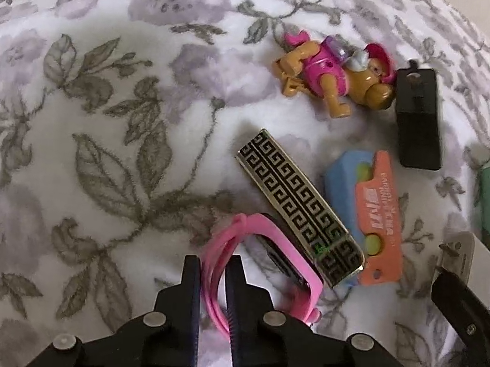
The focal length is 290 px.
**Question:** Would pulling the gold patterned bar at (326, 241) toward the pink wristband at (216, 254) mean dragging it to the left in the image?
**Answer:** Yes

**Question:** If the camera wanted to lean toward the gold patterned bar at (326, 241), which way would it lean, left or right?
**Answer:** Right

